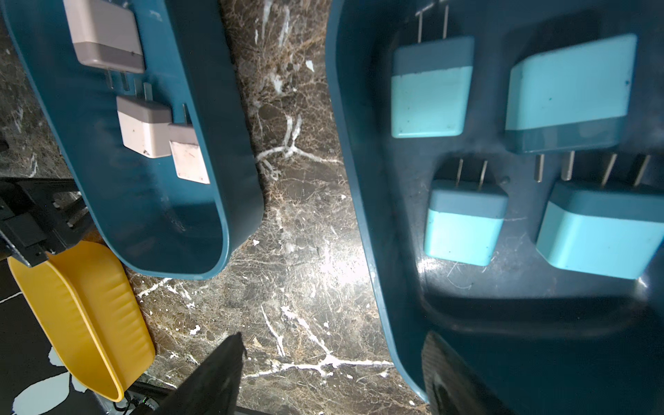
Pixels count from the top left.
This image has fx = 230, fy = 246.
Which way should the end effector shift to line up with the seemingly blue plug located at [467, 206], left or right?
right

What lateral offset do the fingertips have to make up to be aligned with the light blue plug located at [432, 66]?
5 cm to the right

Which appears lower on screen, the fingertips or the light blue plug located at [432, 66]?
the fingertips

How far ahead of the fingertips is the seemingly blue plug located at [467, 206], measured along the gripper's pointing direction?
7 cm

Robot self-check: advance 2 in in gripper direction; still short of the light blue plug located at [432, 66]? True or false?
true

